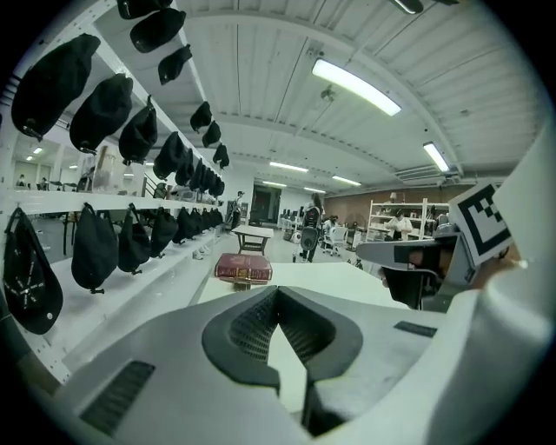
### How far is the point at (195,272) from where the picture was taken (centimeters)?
146.5

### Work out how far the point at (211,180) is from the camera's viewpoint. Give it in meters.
1.192

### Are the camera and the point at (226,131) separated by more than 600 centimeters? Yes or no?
no

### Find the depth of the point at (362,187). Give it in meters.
4.658

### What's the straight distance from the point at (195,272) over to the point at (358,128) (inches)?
144.6

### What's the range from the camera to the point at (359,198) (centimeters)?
478.2

